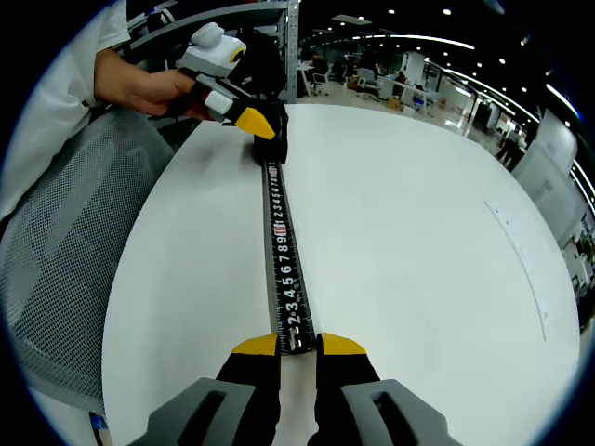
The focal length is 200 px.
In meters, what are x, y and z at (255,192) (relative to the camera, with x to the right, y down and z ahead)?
(-0.053, -0.050, 0.225)

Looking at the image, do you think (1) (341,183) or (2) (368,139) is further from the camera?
(2) (368,139)

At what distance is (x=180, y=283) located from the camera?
0.14m

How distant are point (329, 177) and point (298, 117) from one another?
27.9 centimetres

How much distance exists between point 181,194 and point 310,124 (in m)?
0.31

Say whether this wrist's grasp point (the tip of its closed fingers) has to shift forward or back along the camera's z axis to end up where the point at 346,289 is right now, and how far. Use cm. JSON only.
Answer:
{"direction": "forward", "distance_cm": 2.4}

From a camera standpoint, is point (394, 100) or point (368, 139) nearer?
point (368, 139)

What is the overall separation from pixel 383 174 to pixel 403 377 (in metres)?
0.25

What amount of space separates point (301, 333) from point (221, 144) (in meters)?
0.34

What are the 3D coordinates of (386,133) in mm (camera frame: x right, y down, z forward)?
(197, -234, 377)

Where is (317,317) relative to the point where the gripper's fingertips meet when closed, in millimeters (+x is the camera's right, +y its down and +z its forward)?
(9, -1, 11)

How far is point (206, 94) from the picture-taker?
0.18m

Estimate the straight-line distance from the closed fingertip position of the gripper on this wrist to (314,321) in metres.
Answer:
0.01

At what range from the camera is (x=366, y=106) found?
2.85m

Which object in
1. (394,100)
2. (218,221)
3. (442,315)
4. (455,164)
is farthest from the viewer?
(394,100)

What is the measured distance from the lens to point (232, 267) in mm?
158

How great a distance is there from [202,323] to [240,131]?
1.194ft

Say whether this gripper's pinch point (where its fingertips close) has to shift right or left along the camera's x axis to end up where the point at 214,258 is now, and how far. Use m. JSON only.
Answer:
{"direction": "left", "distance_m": 0.080}

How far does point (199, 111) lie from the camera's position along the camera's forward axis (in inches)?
8.51

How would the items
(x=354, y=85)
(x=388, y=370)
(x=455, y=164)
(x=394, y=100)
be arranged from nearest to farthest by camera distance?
1. (x=388, y=370)
2. (x=455, y=164)
3. (x=394, y=100)
4. (x=354, y=85)

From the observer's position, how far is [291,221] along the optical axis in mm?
192

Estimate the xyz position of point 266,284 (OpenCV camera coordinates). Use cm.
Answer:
(-2.7, 3.9, 15.2)

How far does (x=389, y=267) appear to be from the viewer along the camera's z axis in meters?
0.16

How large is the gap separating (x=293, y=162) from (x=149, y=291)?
0.25 m

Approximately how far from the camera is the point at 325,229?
0.19 m

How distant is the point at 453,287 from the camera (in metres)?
0.15

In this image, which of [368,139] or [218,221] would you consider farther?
[368,139]
